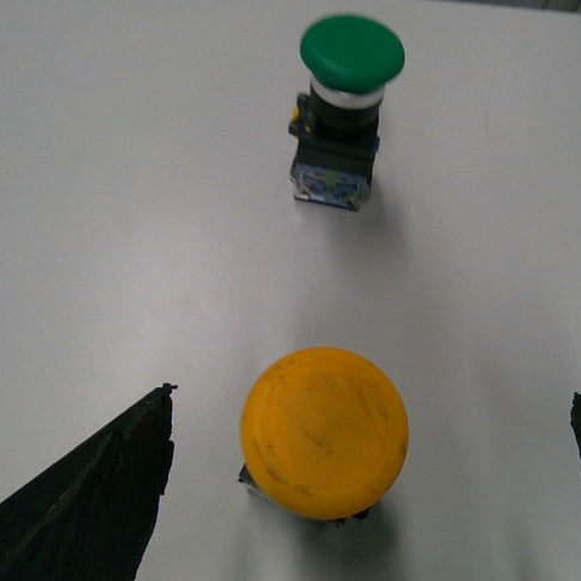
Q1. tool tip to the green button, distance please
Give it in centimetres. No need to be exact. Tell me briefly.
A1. Roughly 13 centimetres.

